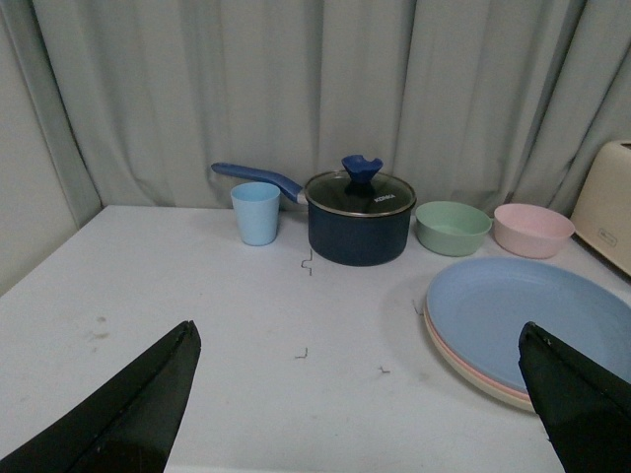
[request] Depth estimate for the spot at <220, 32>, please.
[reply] about 56.2 centimetres
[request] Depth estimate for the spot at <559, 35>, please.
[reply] about 56.2 centimetres
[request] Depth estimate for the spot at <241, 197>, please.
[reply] about 63.5 centimetres
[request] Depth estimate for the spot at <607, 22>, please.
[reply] about 53.4 centimetres
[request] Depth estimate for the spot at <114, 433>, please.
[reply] about 6.6 centimetres
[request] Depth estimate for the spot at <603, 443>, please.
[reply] about 7.5 centimetres
